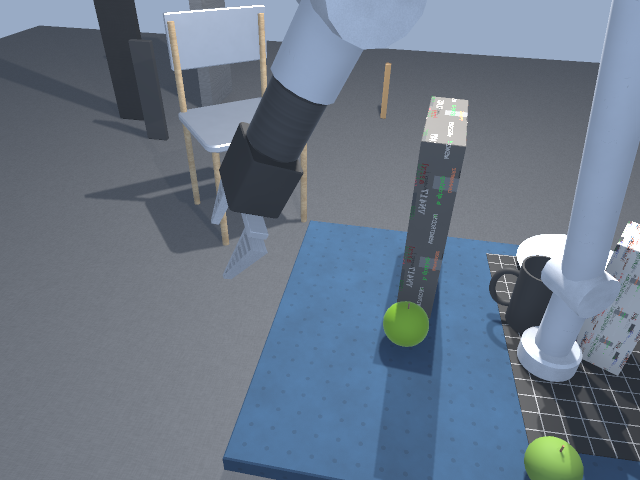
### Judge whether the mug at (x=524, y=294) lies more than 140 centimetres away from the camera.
no

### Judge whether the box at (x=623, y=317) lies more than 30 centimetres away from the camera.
yes

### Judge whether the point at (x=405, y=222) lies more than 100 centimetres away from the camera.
yes

